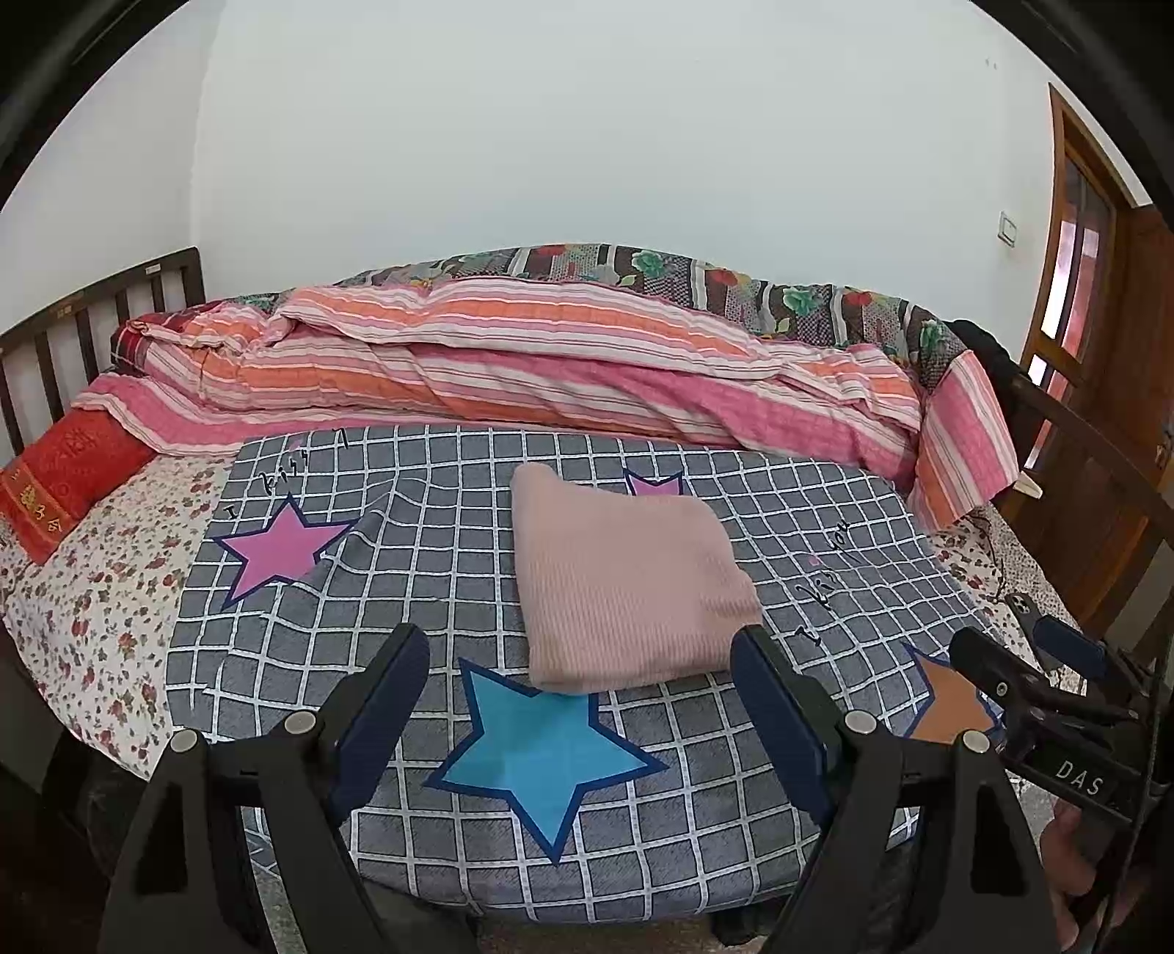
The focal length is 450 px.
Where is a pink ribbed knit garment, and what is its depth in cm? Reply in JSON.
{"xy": [633, 591], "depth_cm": 35.6}
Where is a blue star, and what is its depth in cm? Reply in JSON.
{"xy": [536, 750], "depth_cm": 29.7}
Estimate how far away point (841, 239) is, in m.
0.680
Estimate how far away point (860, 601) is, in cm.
42.9
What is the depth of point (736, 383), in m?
0.612
